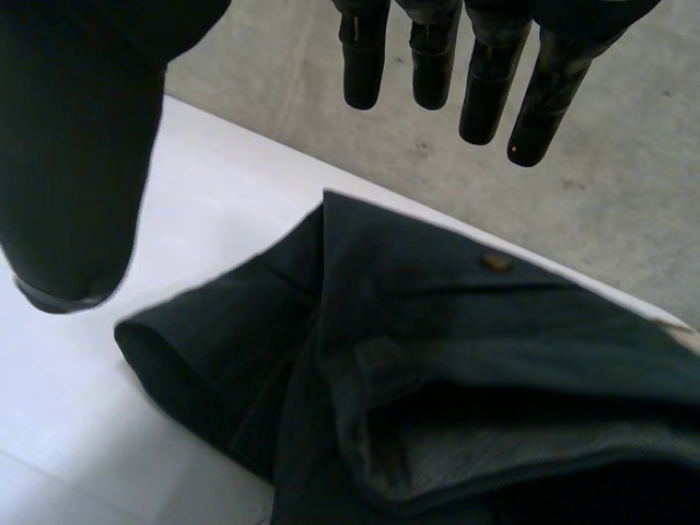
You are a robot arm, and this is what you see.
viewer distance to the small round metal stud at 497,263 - 21 cm
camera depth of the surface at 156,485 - 16 cm
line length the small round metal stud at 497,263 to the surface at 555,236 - 47 cm
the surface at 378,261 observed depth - 20 cm
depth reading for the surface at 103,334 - 21 cm
